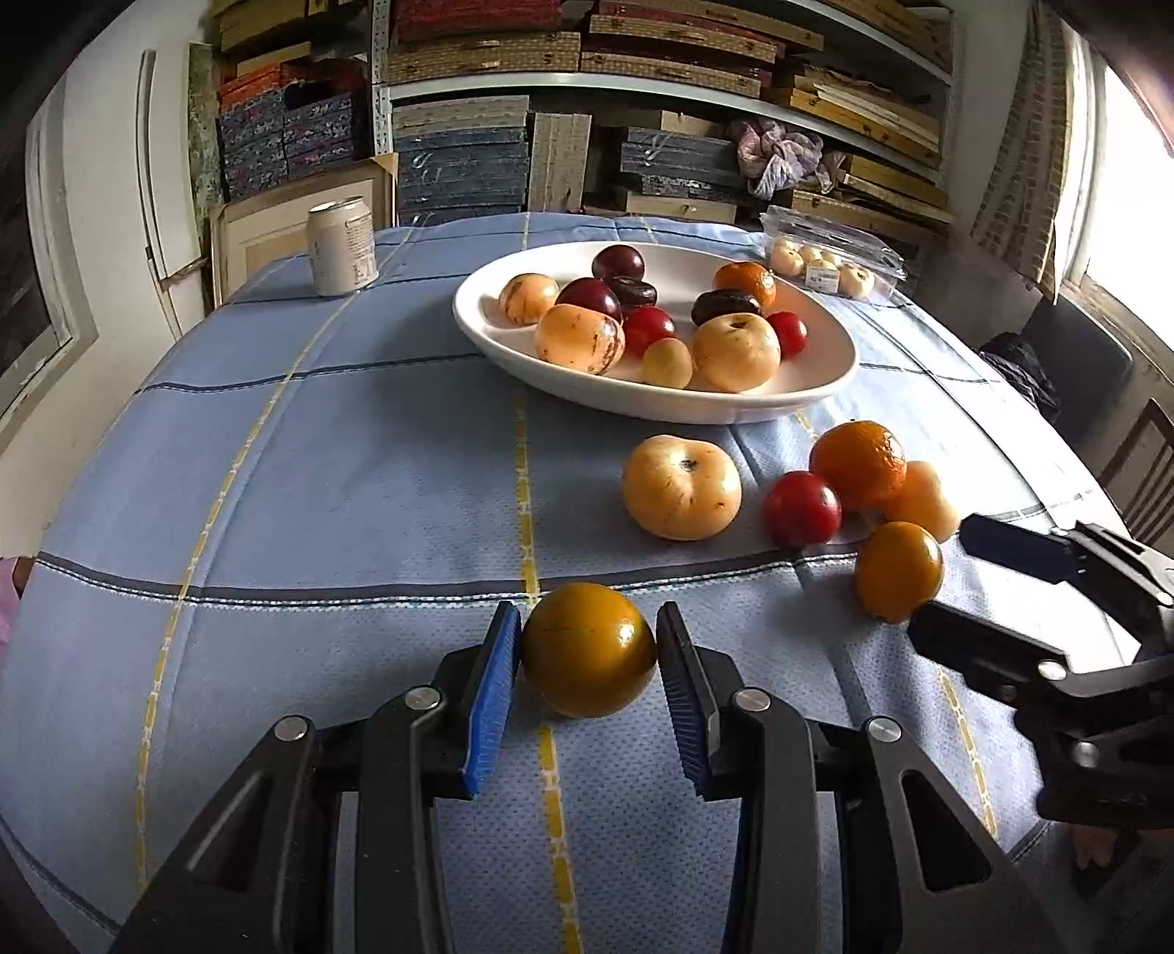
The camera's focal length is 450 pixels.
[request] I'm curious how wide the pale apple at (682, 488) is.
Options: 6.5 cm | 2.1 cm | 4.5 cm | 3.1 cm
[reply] 4.5 cm
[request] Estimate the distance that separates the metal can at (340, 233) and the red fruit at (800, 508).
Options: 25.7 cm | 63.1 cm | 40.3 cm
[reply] 40.3 cm
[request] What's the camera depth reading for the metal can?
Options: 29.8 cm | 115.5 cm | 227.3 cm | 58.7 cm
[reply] 29.8 cm
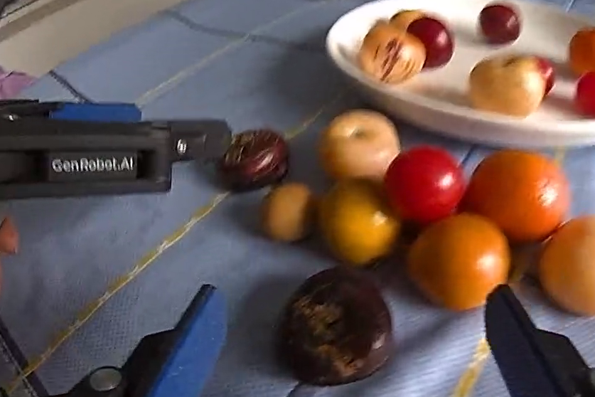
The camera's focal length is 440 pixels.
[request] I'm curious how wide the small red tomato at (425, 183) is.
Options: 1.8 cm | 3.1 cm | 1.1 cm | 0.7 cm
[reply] 3.1 cm
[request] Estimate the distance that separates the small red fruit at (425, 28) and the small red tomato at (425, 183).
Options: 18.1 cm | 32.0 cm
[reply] 18.1 cm
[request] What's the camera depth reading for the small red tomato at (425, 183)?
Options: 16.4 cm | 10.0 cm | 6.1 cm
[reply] 16.4 cm
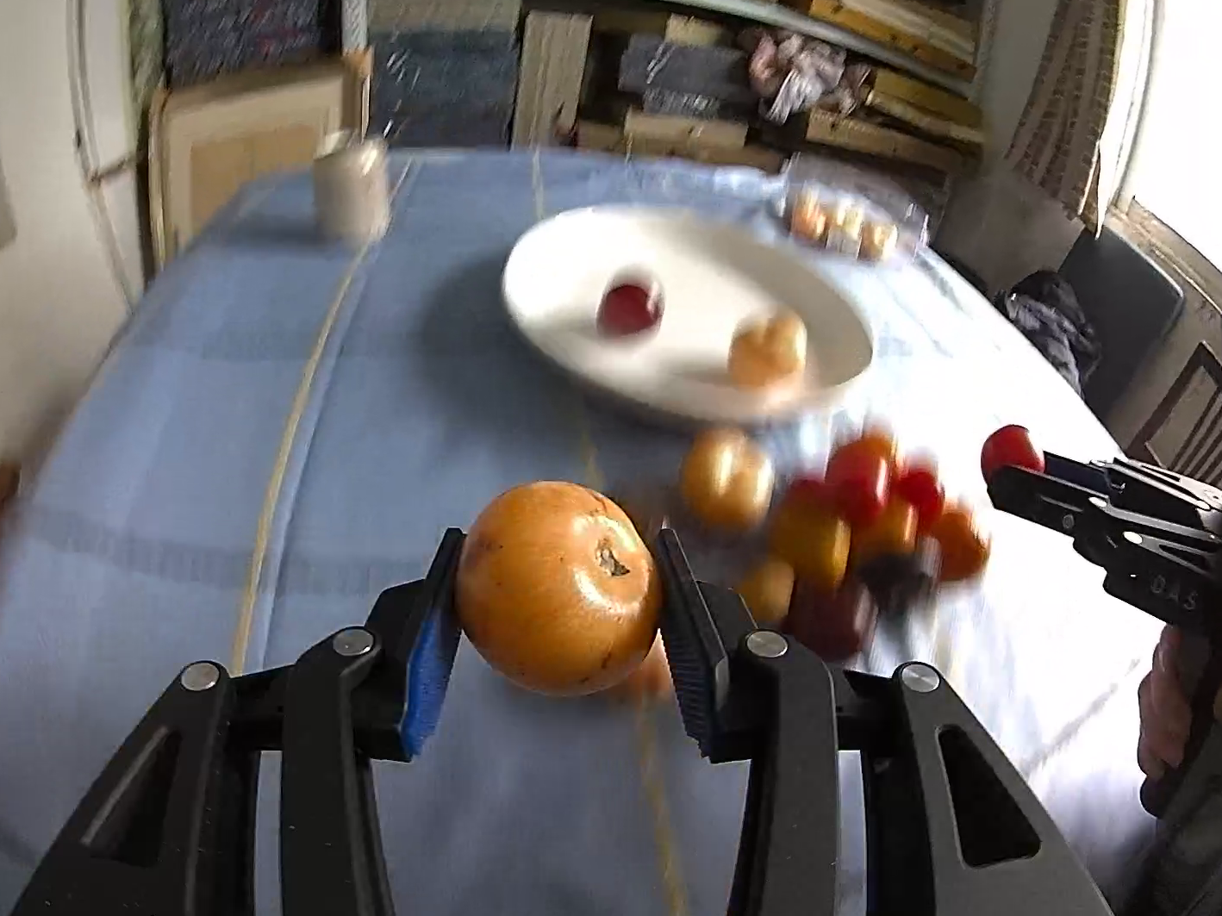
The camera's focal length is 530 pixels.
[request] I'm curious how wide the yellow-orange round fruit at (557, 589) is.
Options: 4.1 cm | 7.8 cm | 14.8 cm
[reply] 4.1 cm
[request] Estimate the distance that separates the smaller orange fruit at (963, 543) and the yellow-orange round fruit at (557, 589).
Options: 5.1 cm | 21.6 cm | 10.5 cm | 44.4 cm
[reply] 21.6 cm
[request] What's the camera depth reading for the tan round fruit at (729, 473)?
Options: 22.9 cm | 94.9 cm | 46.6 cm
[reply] 22.9 cm
